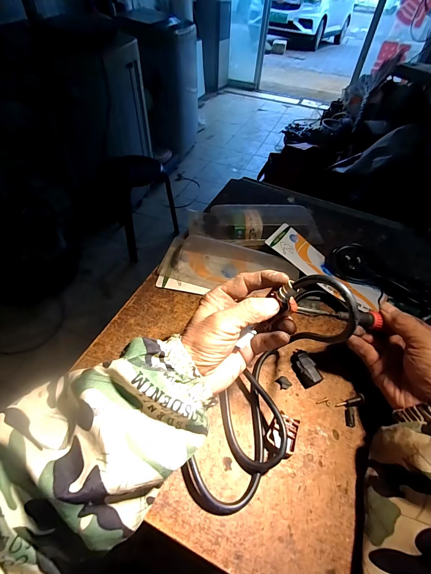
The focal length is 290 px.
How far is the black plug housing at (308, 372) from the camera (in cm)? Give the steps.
Edge pixels: (295, 351), (315, 385)
Physical span ≈ 4.9 cm
Apparent span = √((315 - 295)² + (385 - 351)²) = 39 px
Depth = focal length × physical span / apparent span = 290 × 4.9 / 39 = 36.4 cm
